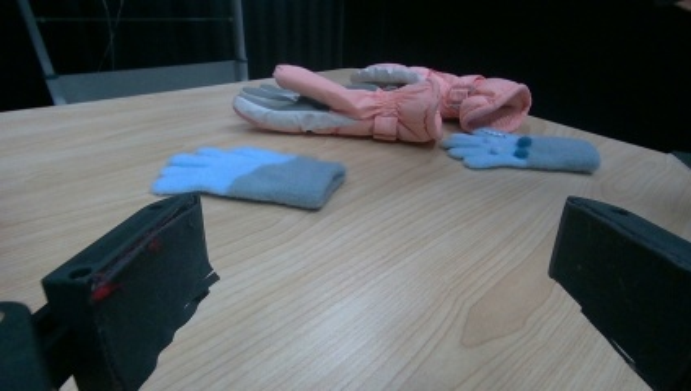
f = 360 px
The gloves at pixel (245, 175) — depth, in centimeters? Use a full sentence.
The range from the camera to the gloves at pixel (245, 175) is 25 cm.

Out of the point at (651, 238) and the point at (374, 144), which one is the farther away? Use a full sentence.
Measured from the camera, the farther of the point at (651, 238) and the point at (374, 144) is the point at (374, 144).

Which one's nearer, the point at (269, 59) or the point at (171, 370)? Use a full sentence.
For the point at (269, 59) versus the point at (171, 370), closer to the camera is the point at (171, 370).

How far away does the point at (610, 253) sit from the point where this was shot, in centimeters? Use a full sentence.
Looking through the camera, the point at (610, 253) is about 7 cm away.

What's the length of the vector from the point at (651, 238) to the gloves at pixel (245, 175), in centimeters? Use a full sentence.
A string stretched from the point at (651, 238) to the gloves at pixel (245, 175) would measure 23 cm.

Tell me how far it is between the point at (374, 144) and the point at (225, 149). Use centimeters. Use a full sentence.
From the point at (374, 144) to the point at (225, 149) it is 14 cm.

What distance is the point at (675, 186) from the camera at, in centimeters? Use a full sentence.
Measured from the camera, the point at (675, 186) is 30 cm away.

